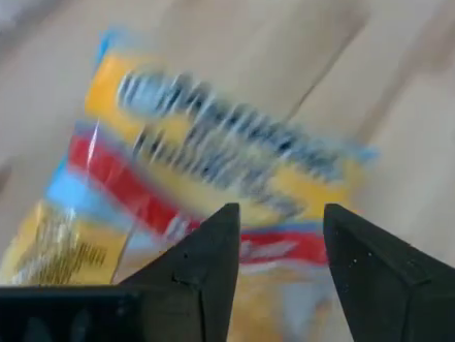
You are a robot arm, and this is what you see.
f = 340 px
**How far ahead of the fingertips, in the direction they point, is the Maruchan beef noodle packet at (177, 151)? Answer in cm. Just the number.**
2

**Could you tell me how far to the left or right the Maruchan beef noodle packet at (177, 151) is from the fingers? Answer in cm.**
4 to the left

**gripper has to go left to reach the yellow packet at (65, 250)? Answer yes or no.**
Yes.

